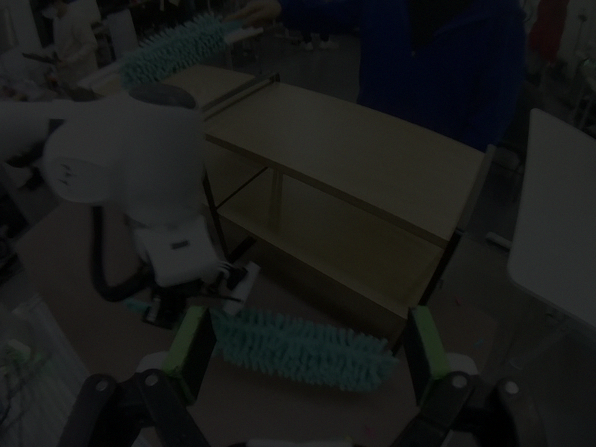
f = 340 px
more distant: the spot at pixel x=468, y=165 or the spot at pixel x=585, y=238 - the spot at pixel x=585, y=238
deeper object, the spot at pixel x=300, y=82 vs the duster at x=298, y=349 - the spot at pixel x=300, y=82
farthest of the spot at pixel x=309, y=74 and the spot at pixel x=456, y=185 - the spot at pixel x=309, y=74
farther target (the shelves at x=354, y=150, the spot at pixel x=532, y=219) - the spot at pixel x=532, y=219
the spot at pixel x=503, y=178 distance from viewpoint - 2106 mm
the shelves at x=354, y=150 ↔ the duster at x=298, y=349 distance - 287 mm
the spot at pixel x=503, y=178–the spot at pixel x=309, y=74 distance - 2161 mm
